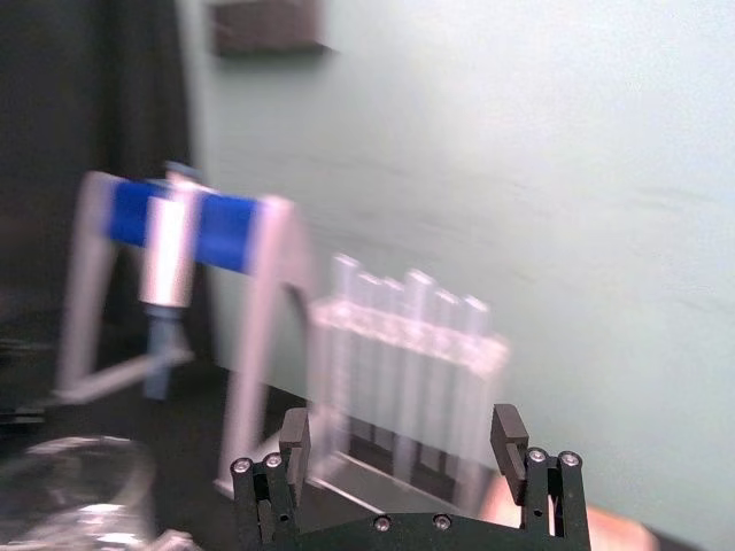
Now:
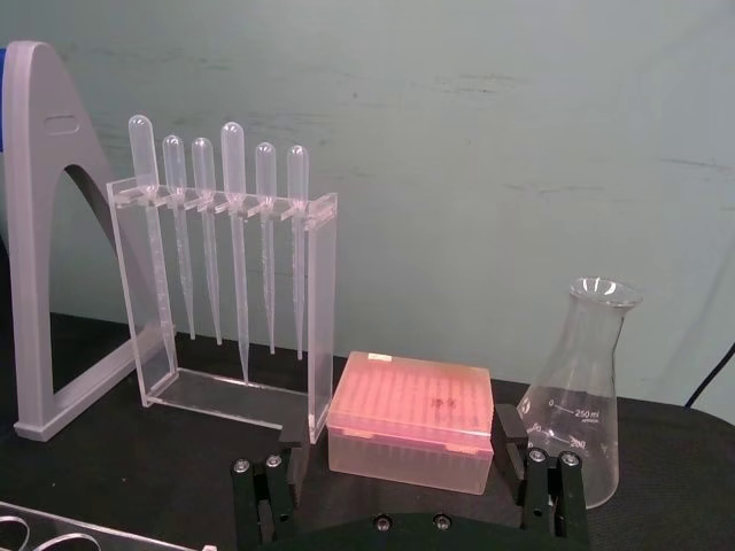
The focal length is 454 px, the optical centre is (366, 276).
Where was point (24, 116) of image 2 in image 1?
[266, 254]
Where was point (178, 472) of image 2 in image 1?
out of view
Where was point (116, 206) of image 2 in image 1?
[315, 322]
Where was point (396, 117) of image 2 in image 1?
[563, 226]
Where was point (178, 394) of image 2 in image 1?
[340, 480]
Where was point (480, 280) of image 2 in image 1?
[644, 398]
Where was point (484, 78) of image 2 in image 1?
[663, 194]
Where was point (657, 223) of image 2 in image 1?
out of view
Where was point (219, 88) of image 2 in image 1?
[397, 190]
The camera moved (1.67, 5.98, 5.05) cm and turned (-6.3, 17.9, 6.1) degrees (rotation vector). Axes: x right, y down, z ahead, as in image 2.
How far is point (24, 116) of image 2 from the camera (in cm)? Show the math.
Same point in image 1: (266, 254)
Lens distortion: small
Corrected for the turn = (266, 254) rotated by (6.3, -17.9, -6.1) degrees = (93, 218)
Shift in y = 218 − 116 = 102 px
Pixels from centre = 218 − 276 = -58 px
Depth = (focal length × move down − pixels from centre × move ahead) ÷ shift = (454 × 5.98 − (-58) × 5.05) ÷ 102 = (2714.92 − (-292.9)) ÷ 102 = 3007.82 ÷ 102 = 29.5 cm
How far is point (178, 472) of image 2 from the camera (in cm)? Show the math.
Same point in image 1: out of view, so can't triangulate
Depth ≈ 32.2 cm
